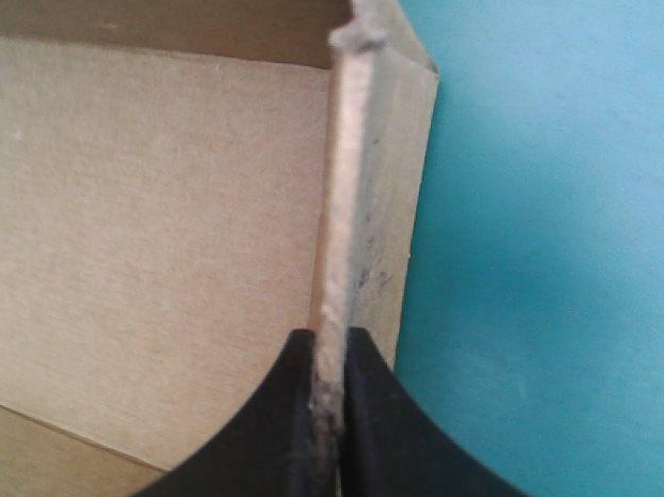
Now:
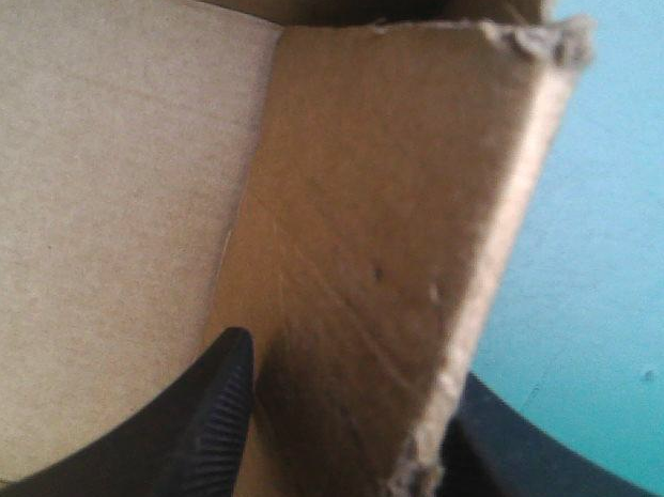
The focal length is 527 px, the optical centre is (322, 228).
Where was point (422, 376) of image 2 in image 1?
on the gripper
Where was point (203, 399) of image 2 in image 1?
on the gripper
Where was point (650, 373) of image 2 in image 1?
out of view
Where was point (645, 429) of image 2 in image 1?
out of view
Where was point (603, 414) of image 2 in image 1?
out of view
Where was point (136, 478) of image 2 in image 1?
on the gripper
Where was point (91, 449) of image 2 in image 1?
on the gripper
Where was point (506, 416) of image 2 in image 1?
on the gripper
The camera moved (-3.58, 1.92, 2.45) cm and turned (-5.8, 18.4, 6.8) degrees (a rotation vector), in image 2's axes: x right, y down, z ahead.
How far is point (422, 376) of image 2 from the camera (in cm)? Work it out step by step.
Same point in image 1: it moves with the camera, so can't triangulate
Depth by eye ≈ 7.4 cm
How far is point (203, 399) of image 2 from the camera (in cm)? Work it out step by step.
Same point in image 1: it moves with the camera, so can't triangulate
Depth by eye ≈ 8.7 cm
